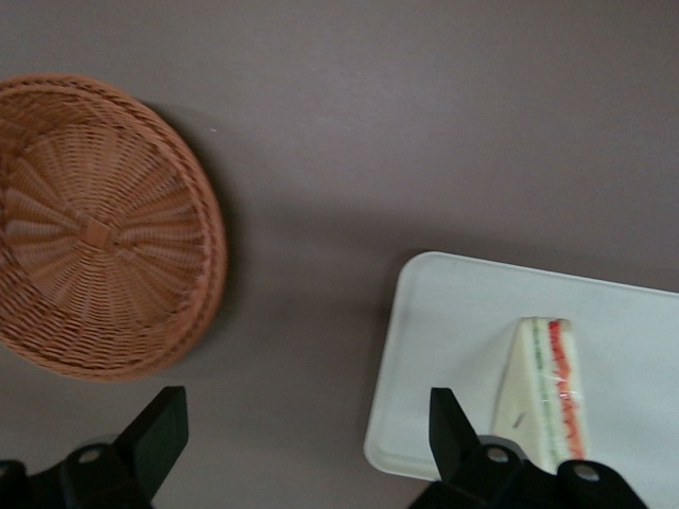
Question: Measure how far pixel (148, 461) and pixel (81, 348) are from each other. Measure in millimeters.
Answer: Looks like 388 mm.

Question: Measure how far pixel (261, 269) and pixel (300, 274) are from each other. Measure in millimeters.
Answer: Looks like 42 mm.

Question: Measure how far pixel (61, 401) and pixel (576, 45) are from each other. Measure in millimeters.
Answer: Looks like 667 mm.

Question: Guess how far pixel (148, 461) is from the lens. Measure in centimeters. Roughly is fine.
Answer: 12 cm.

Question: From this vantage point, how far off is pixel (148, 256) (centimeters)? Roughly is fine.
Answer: That's 42 cm.

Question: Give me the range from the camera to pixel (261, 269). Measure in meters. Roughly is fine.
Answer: Pixel (261, 269) sits about 0.43 m away.

